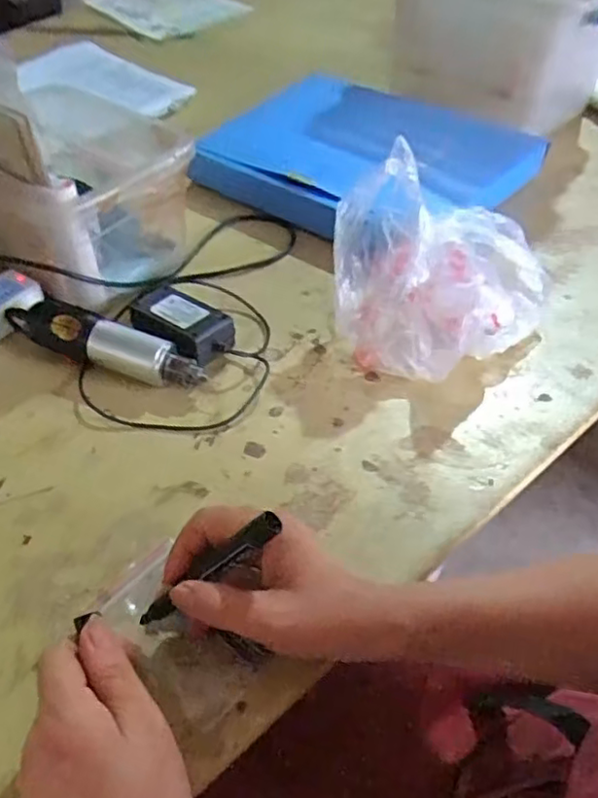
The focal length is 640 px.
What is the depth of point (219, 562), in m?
0.369
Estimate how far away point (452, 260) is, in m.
0.459
